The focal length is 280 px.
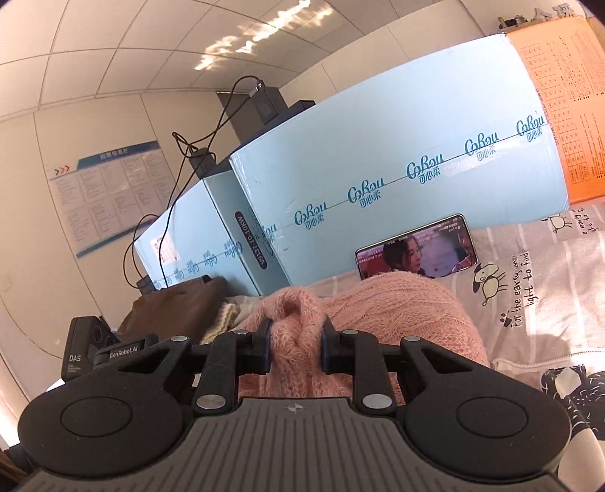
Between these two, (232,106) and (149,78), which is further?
(232,106)

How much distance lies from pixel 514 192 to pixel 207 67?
10.716 ft

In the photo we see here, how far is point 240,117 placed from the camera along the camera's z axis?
139.24 inches

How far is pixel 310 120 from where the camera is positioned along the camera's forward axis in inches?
14.32

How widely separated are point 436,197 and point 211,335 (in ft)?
1.290

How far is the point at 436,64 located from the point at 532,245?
0.259 m

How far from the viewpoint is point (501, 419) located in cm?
4.0

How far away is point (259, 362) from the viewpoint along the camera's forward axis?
0.092 m

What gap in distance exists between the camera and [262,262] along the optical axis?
21.40 inches

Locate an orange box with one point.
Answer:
(567,95)

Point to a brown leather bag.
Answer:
(178,307)

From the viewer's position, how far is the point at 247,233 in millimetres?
529

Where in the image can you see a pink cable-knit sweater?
[401, 307]

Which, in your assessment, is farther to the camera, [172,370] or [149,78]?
[149,78]

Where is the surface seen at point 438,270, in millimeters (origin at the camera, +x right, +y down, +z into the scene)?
(188, 23, 331)

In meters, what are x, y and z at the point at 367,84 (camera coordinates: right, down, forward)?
(0.099, -0.222, 0.319)

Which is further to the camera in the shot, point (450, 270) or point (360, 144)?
point (360, 144)

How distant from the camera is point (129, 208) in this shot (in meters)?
2.115

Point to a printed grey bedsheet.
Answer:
(548, 273)

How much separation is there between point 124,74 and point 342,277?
108.86 inches

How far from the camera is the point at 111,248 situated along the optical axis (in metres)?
1.916

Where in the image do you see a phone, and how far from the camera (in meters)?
(416,252), 0.351 meters
